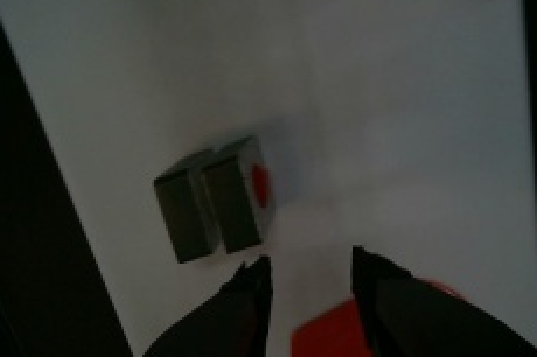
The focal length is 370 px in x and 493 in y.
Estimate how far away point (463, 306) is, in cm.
9.2
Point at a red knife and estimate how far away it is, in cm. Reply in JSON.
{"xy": [346, 353], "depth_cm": 23.6}
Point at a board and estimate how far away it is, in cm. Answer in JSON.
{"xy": [367, 68], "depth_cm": 18.7}
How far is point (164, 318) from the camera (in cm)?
25.0
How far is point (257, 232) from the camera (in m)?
0.18
